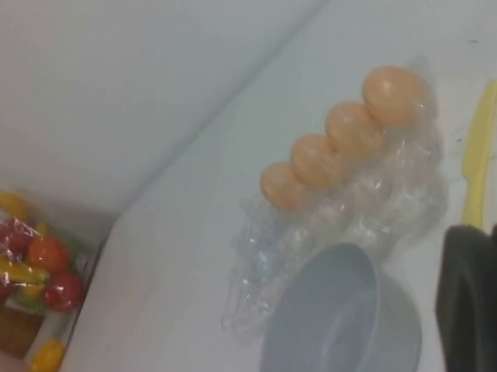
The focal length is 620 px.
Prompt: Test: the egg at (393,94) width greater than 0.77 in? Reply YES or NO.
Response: YES

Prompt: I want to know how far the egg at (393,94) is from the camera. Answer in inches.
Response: 18.2 in

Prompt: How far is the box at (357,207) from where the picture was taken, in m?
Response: 0.493 m

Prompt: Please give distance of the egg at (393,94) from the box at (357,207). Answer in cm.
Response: 9.5 cm

